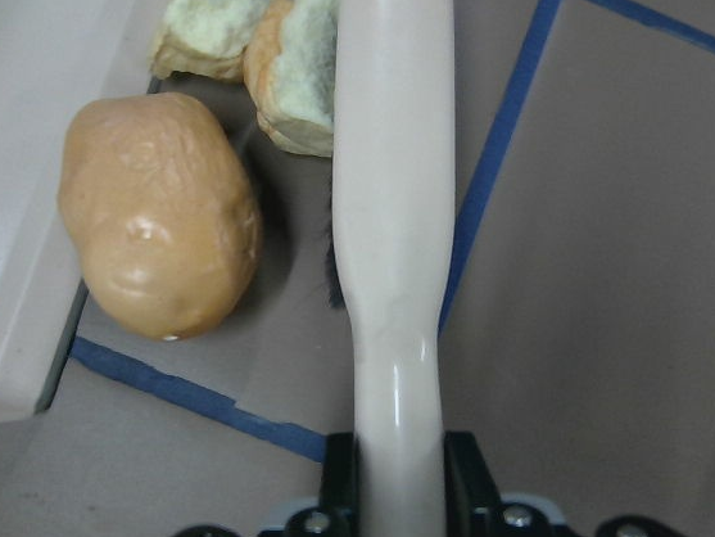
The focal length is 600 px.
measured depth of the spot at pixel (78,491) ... 22.2 cm
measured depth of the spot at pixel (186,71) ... 24.0 cm
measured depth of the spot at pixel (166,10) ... 22.3 cm
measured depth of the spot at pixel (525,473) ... 23.7 cm
